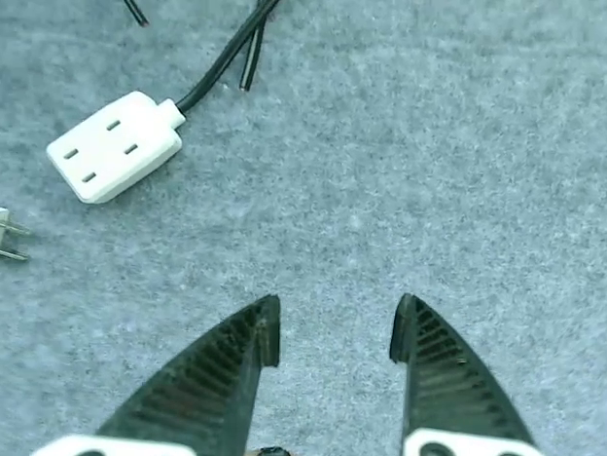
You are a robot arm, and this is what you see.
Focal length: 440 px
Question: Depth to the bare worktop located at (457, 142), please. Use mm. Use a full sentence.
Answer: From the viewpoint of this photo, the bare worktop located at (457, 142) is 218 mm away.

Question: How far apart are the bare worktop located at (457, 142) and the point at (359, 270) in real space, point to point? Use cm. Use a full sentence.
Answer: The bare worktop located at (457, 142) and the point at (359, 270) sit about 8.1 cm from each other.

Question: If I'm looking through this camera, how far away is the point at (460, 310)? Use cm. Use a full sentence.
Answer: The range from the camera to the point at (460, 310) is 23.2 cm.

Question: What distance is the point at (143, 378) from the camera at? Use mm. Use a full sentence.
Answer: In camera coordinates, the point at (143, 378) has a depth of 230 mm.

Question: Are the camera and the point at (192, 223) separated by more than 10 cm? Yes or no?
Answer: Yes.

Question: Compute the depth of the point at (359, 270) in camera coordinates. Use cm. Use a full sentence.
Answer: The camera sees the point at (359, 270) at a depth of 22.6 cm.

